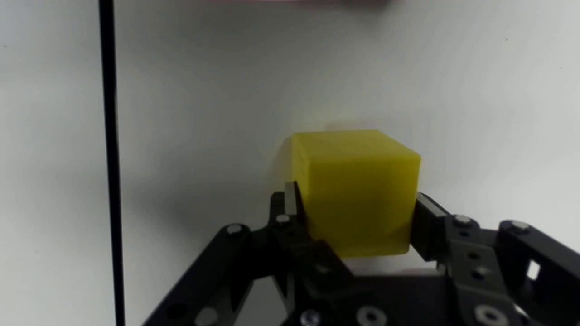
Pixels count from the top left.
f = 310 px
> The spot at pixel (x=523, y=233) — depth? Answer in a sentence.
Seen from the camera, the spot at pixel (x=523, y=233) lies at a depth of 11 centimeters.
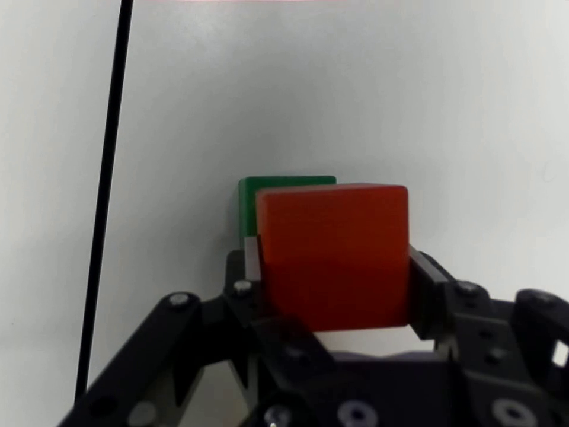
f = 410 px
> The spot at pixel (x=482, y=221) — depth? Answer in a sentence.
Seen from the camera, the spot at pixel (x=482, y=221) lies at a depth of 29 centimeters.
